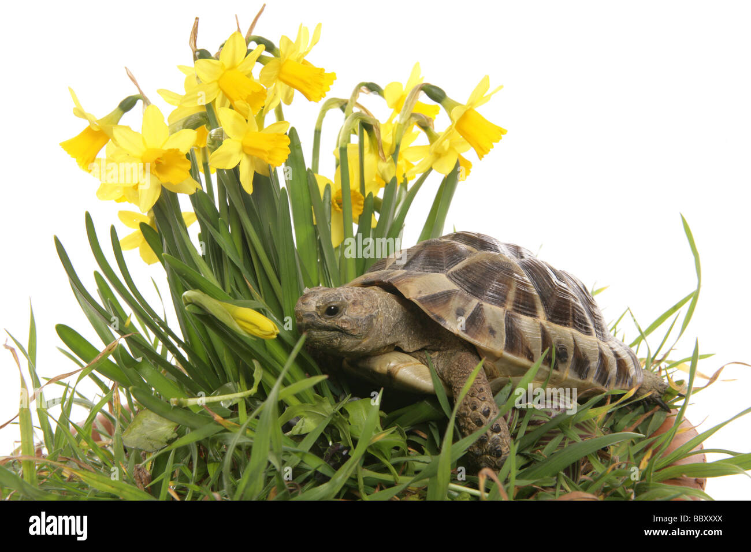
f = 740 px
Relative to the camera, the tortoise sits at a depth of 35 centimetres.
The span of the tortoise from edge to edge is 11 centimetres.
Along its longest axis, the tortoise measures 18 centimetres.
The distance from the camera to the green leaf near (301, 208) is 37 centimetres.
